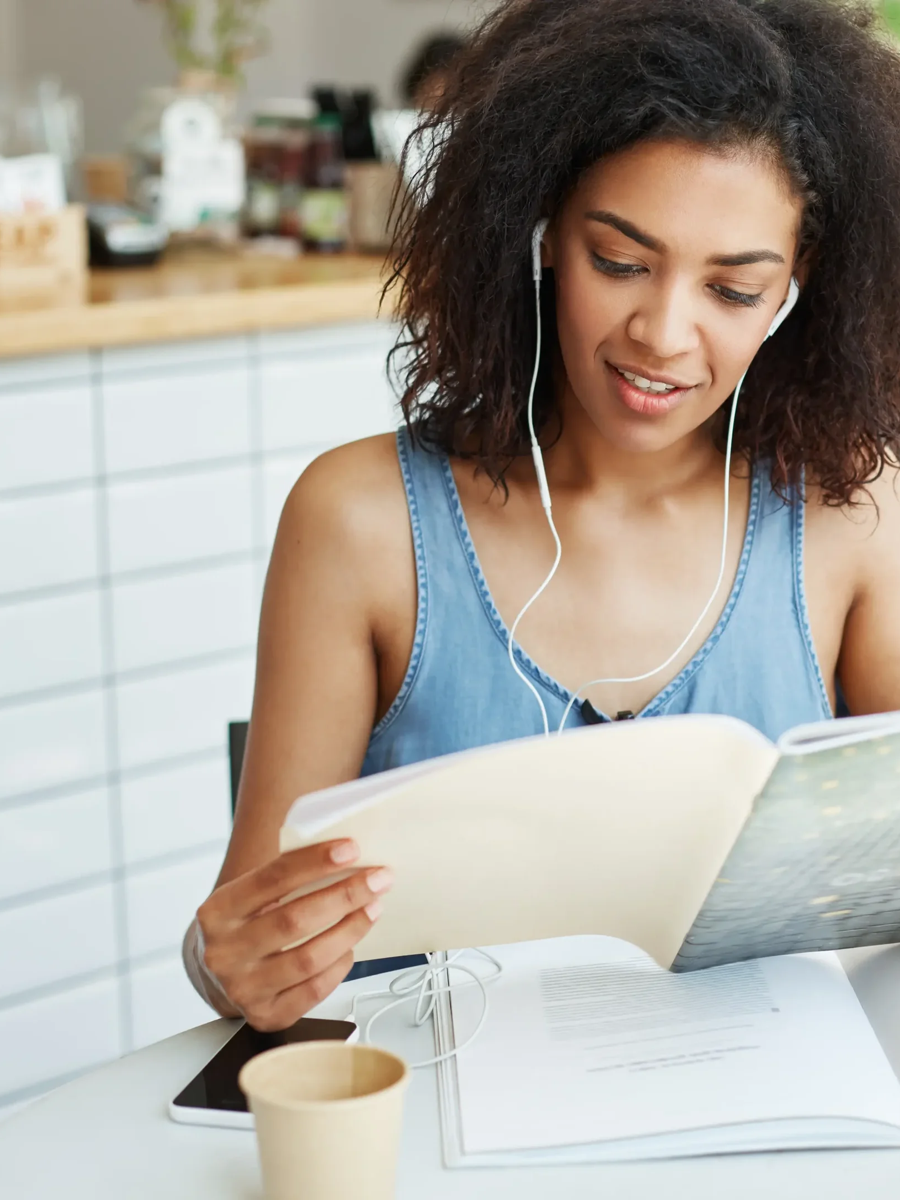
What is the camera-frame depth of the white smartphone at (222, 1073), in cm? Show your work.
Edge pixels: (172, 1118), (355, 1025)
Actual span parallel to the image plane: about 10.4 cm
Span in the image = sqrt((355 - 172)^2 + (1118 - 1025)^2) = 205 px
Focal length: about 1740 px
Distance = focal length * actual span / span in the image = 1740 * 10.4 / 205 = 88.3 cm
